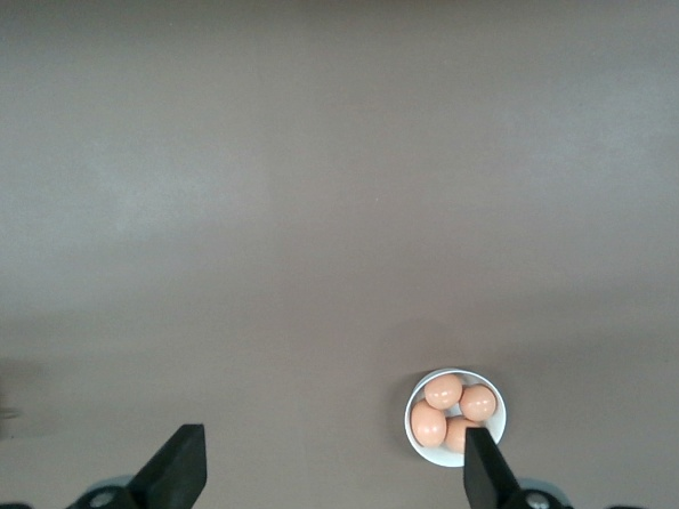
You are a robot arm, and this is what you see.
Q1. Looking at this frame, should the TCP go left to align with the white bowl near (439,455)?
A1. no

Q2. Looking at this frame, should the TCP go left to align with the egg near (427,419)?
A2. no

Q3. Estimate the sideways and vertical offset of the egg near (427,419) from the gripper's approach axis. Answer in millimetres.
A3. right: 83mm, down: 147mm

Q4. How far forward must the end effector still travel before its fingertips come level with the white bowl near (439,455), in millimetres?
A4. roughly 333mm

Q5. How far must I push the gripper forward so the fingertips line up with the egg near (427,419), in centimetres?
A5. roughly 33cm

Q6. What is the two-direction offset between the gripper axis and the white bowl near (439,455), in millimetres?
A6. right: 99mm, down: 192mm

